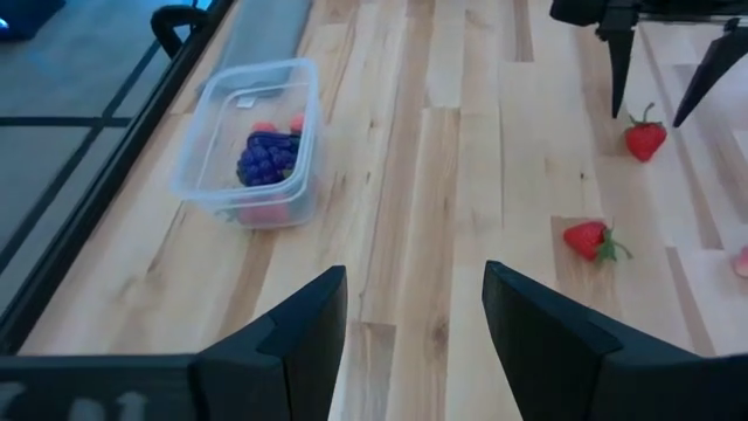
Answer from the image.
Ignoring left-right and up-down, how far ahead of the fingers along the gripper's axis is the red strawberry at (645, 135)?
Still 26 cm.
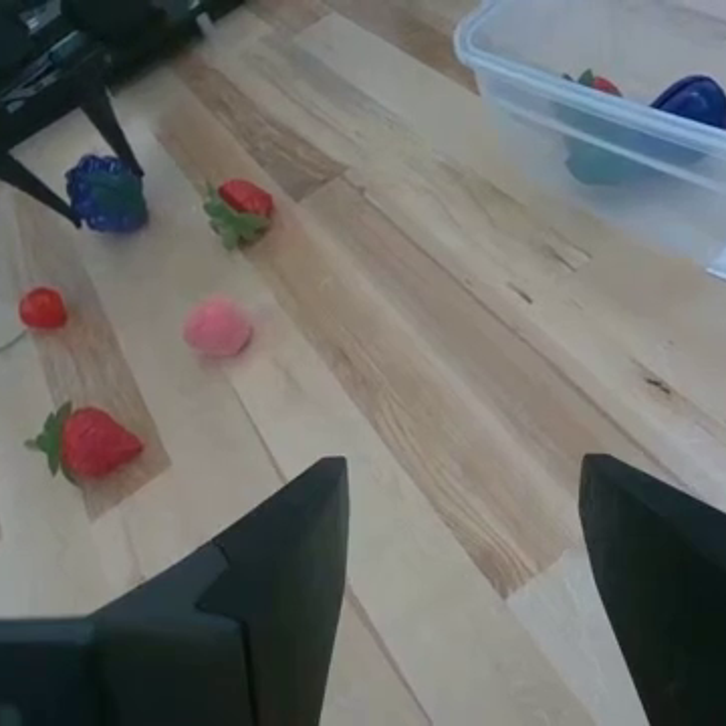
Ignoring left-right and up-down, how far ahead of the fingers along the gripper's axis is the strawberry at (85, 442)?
Still 18 cm.
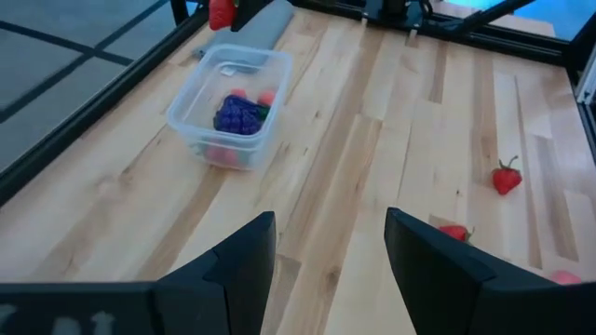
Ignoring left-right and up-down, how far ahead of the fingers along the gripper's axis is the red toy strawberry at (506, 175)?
Still 28 cm.
